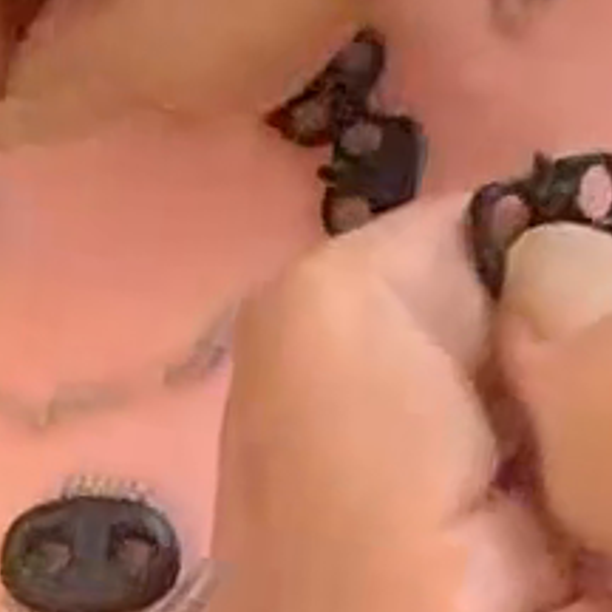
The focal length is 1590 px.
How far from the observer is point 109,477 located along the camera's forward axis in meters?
0.202

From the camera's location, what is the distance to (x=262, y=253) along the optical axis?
214 millimetres

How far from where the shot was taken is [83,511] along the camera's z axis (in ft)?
0.647

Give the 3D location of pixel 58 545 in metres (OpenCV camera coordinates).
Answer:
(-0.031, 0.030, 0.195)

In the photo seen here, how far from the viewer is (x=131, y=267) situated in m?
0.212

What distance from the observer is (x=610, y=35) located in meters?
0.226

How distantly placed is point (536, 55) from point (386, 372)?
0.312 feet

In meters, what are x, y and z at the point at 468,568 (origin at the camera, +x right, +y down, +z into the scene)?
(0.013, 0.022, 0.132)

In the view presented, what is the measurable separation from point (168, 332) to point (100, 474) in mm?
21

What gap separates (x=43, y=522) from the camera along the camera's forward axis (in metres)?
0.196

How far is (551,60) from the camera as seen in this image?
0.222 meters

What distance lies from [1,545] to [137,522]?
0.017m

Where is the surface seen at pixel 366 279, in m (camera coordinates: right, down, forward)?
(0.005, -0.002, 0.143)

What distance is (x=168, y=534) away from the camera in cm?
20.0

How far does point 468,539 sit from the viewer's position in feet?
0.436
